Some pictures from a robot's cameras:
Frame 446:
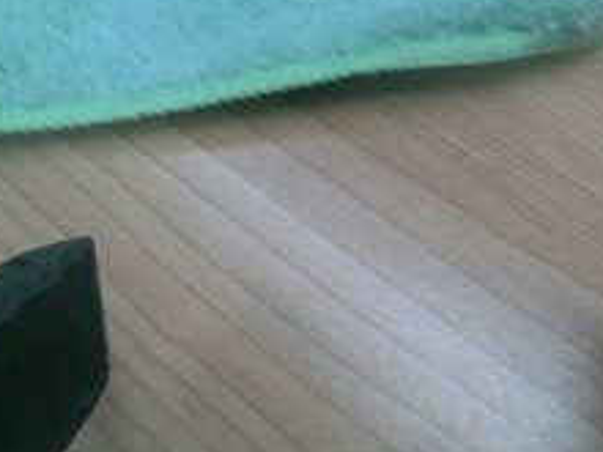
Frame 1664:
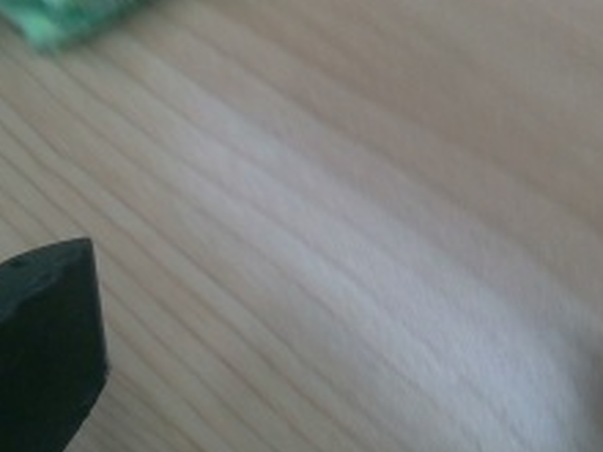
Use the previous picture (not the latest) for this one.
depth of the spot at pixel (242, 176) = 13.0 centimetres.
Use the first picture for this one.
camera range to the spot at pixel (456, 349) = 10.9 centimetres.
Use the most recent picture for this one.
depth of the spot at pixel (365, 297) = 12.2 centimetres.
